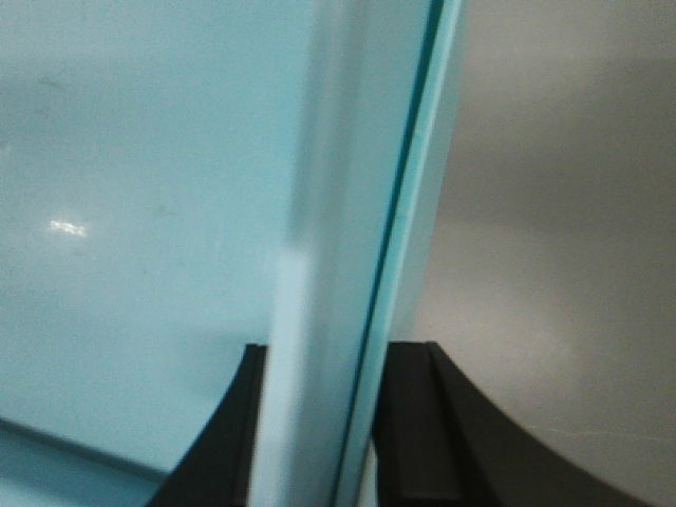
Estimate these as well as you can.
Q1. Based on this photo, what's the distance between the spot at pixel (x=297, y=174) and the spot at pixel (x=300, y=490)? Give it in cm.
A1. approx. 8.8 centimetres

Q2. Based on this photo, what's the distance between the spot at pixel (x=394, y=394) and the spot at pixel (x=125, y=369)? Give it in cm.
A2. approx. 10.6 centimetres

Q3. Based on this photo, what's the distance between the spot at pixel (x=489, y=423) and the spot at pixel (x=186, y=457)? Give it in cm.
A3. approx. 4.6 centimetres

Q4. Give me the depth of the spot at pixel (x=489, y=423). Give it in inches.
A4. approx. 3.2 inches

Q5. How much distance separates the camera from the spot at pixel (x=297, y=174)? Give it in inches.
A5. approx. 5.8 inches

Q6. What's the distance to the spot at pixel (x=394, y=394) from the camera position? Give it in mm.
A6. approx. 94 millimetres

